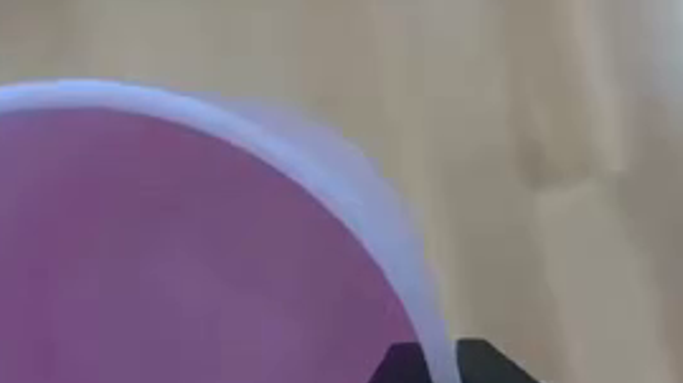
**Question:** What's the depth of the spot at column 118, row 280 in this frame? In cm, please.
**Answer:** Approximately 15.0 centimeters

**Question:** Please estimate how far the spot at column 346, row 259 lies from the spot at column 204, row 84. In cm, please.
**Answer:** Approximately 27.7 centimeters

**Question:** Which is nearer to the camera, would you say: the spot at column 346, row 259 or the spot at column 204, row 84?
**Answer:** The spot at column 346, row 259

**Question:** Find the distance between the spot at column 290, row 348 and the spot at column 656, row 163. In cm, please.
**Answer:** Approximately 26.7 centimeters

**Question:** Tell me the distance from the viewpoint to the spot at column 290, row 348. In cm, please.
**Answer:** Approximately 15.5 centimeters

